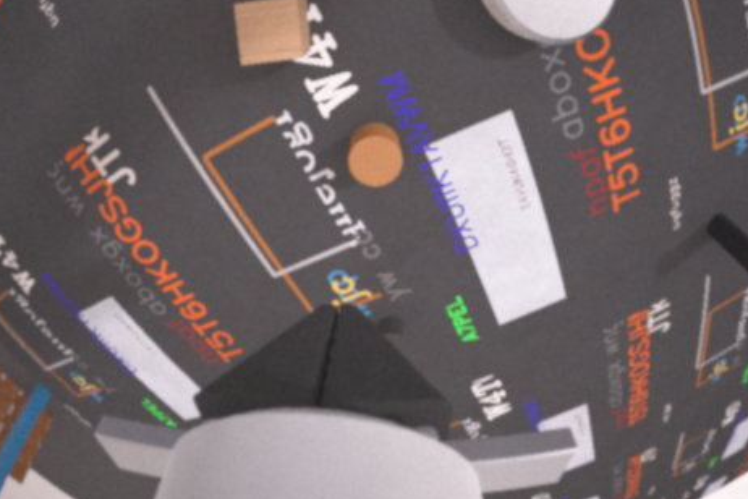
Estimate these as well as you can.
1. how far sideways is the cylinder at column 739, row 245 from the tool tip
330 millimetres to the right
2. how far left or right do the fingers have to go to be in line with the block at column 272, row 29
47 millimetres to the left
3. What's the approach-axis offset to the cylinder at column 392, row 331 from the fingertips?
~176 millimetres
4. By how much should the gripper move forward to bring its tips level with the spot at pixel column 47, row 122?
~184 millimetres
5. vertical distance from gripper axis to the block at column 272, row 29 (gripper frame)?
69 millimetres up
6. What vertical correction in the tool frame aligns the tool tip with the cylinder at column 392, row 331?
165 millimetres down
